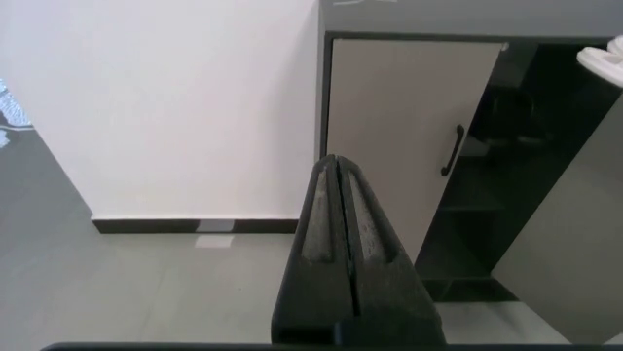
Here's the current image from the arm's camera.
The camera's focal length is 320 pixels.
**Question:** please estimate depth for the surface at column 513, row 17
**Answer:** 41.9cm

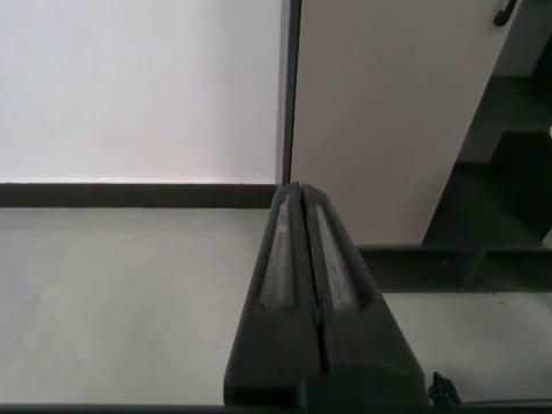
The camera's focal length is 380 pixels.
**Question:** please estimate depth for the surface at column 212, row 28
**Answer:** 56.9cm

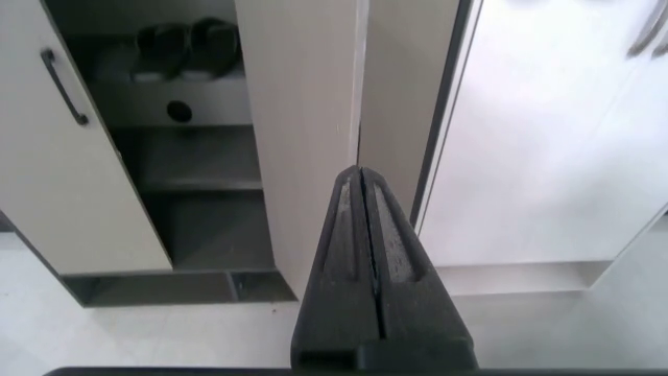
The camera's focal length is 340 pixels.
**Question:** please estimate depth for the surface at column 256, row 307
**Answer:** 74.5cm

